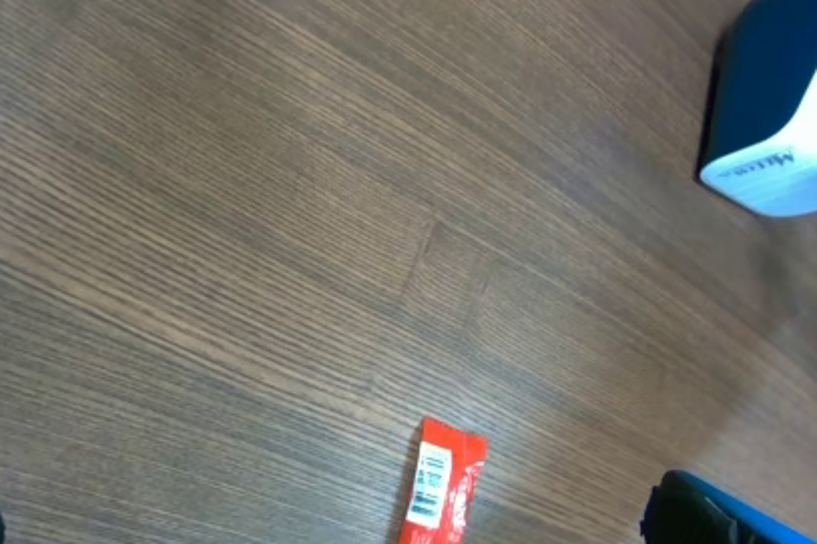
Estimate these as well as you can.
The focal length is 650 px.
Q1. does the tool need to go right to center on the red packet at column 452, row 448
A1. Yes

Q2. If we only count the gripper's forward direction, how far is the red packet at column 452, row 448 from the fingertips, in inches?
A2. The along-axis distance from the fingertips to the red packet at column 452, row 448 works out to 6.0 inches.

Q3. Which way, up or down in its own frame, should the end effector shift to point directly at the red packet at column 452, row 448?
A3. In the gripper's frame, the vertical direction toward the red packet at column 452, row 448 is down.

